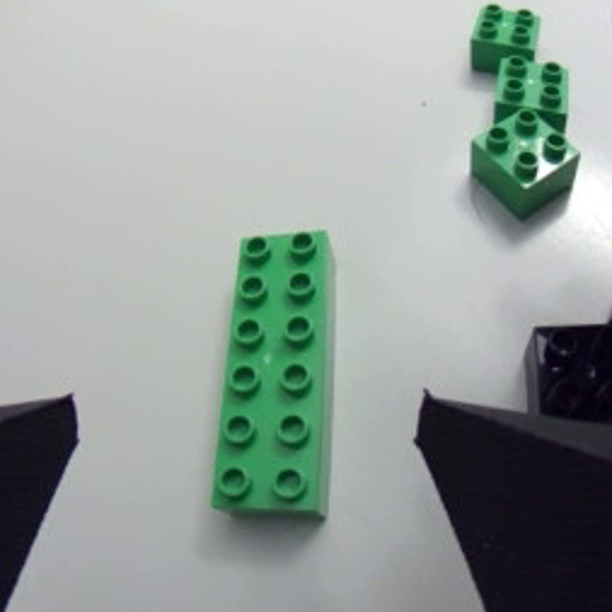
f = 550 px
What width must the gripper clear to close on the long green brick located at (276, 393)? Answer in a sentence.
My estimate is 32 mm.
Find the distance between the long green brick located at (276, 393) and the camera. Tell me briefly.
162 mm or so.
